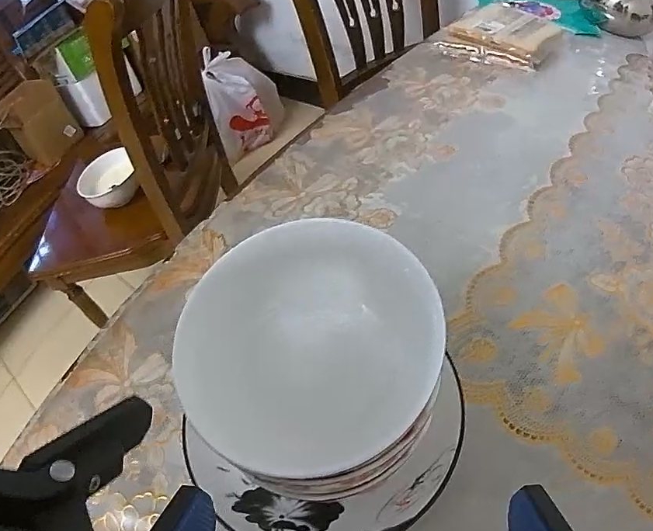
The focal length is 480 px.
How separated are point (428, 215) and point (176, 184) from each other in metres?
0.63

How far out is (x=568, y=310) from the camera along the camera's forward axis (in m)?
0.35

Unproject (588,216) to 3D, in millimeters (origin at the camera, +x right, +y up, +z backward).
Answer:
(245, 57, -404)

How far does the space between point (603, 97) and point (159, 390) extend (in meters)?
0.61

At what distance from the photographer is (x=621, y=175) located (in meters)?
0.43

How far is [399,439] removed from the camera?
0.570 feet

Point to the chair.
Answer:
(146, 101)

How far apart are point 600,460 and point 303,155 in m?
0.41

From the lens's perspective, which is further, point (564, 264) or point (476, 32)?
point (476, 32)

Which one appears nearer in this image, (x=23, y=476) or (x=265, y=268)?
(x=23, y=476)

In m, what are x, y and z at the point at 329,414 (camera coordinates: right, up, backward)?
(0.001, -0.064, -0.198)

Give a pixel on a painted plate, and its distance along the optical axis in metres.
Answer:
[324, 512], 0.262 metres

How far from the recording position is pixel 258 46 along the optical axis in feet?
5.84

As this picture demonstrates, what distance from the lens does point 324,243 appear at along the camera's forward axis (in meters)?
0.24

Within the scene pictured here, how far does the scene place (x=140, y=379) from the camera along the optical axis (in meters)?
0.37

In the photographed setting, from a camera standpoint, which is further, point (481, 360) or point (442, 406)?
point (481, 360)

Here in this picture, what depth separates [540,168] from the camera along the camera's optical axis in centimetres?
44.9

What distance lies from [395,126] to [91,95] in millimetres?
1342

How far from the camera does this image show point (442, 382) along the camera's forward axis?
280 mm
